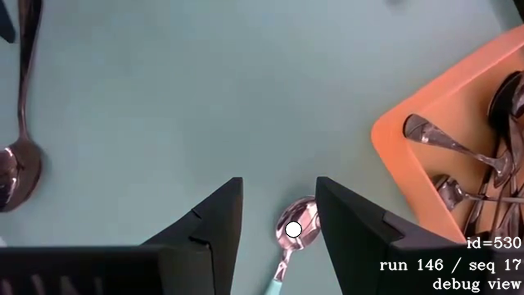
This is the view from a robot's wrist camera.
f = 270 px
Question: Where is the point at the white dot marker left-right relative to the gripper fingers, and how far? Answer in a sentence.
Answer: That's 1.7 centimetres to the right.

